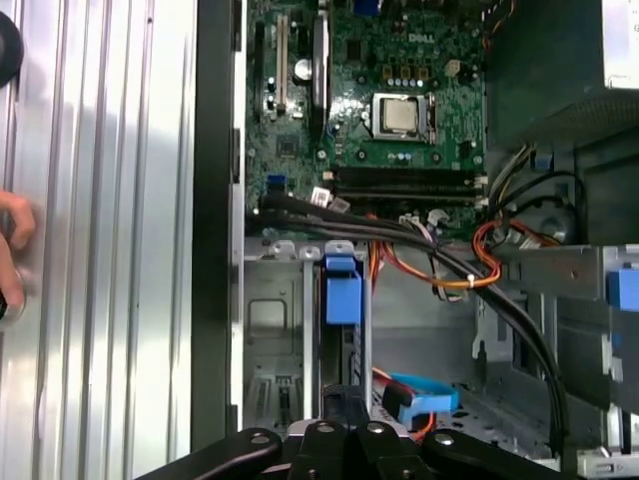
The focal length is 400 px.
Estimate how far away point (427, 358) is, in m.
0.395
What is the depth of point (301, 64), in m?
0.373
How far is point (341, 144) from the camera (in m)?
0.380
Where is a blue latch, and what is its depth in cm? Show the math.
Pixel: (344, 290)
Edge pixels: (343, 255), (343, 324)
Apparent size = 324 - 255 = 69 px
Real size ~ 4.0 cm
Distance = focal length * real size / apparent size = 400 * 4.0 / 69 = 23.2 cm
